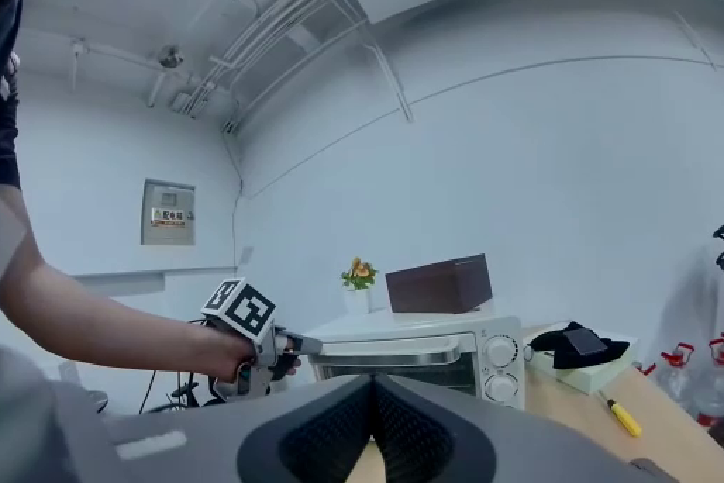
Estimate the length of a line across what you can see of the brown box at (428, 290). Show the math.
True size ≈ 22.5 cm
Edge pixels: (389, 299), (488, 279)
Apparent size = √((488 − 389)² + (299 − 279)²) = 101 px
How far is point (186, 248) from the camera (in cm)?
139.8
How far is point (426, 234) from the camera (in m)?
1.123
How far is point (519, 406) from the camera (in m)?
0.277
